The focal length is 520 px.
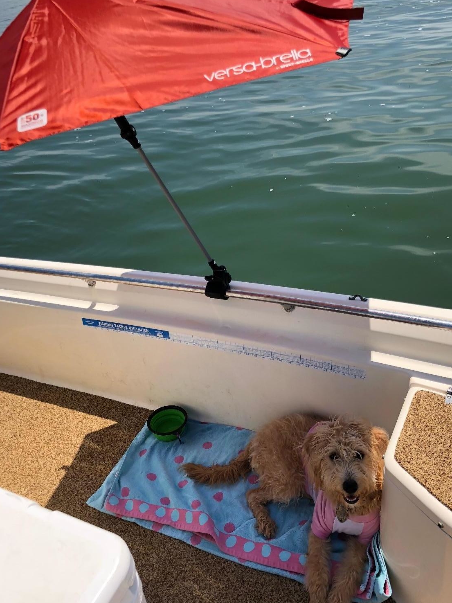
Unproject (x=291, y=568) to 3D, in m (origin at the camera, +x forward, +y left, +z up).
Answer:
(1.84, -0.23, -0.96)

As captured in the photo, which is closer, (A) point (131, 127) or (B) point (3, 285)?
(A) point (131, 127)

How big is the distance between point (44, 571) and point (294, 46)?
165 cm

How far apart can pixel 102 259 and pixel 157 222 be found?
615 millimetres

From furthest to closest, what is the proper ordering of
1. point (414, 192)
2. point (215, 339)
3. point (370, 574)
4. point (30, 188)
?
point (30, 188), point (414, 192), point (215, 339), point (370, 574)

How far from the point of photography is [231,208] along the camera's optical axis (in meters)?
4.36

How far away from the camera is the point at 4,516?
4.25ft

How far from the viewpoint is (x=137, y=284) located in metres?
2.25

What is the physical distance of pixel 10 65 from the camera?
1503 millimetres

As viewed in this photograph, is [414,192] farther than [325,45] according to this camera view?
Yes

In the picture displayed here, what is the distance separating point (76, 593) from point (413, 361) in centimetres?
126

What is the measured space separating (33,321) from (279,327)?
4.30 ft

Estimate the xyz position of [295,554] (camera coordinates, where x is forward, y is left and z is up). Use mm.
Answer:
(1877, -254, -925)

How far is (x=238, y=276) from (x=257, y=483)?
173 centimetres

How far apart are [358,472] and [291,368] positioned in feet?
1.76

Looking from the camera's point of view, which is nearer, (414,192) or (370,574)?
(370,574)

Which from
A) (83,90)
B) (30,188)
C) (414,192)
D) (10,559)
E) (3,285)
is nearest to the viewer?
(10,559)

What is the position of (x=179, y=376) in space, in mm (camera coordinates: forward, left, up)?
(2375, 214, -343)

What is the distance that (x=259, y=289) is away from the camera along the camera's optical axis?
204 centimetres

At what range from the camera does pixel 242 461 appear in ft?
7.15

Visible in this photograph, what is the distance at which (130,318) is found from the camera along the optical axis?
2.32 m

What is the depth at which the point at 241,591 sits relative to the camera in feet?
6.00

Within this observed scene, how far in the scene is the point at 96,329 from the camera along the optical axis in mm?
2444
